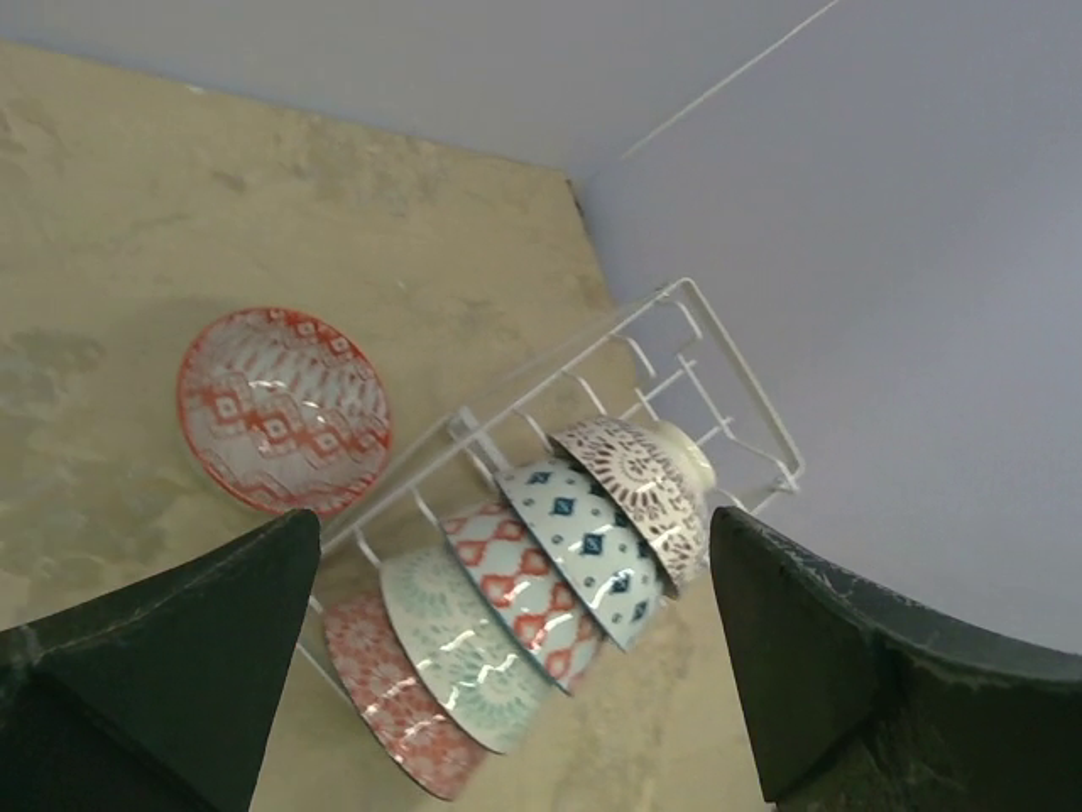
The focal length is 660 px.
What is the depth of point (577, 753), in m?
0.489
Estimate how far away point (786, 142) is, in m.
0.640
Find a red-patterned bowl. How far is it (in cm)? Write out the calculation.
Location: (408, 719)
Edge pixels: (367, 721), (421, 684)
Size in pixels = sqrt((421 - 367)^2 + (721 - 684)^2) = 65 px
Actual size ≈ 2.7 cm
Distance from the camera = focal length * actual size / size in pixels = 660 * 2.7 / 65 = 27.4 cm
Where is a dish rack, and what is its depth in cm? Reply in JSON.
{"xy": [678, 388], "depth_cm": 73.6}
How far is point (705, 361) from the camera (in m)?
0.716
